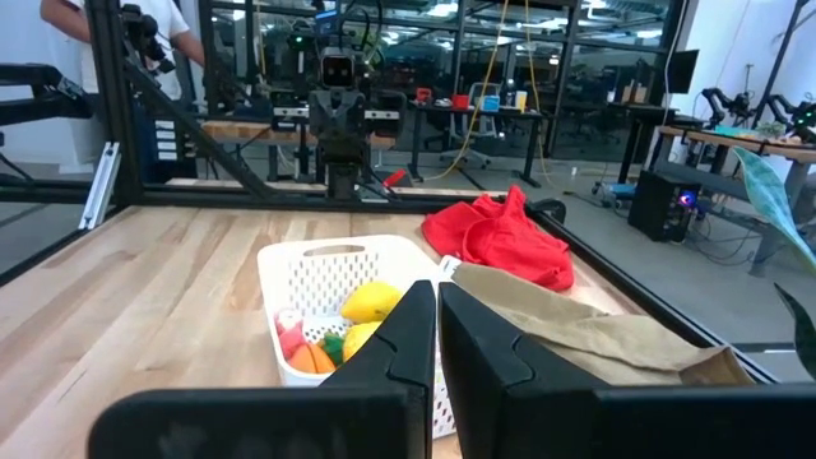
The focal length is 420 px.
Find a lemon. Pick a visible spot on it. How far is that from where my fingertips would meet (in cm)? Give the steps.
Where the fingertips would meet: pixel (447, 298), depth ≈ 10.9 cm
Lemon: pixel (372, 300), depth ≈ 39.9 cm
Forward = object depth - fingertip depth = 39.9 - 10.9 = 29.0 cm
Right of the fingertips ≈ -4.3 cm
Down from the fingertips ≈ 5.1 cm
Straight-line distance = √(forward² + right² + down²) = √(29.0² + (-4.3)² + 5.1²) = 29.8 cm
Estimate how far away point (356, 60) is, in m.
0.572
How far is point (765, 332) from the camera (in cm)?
223.1
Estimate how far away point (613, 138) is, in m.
4.701
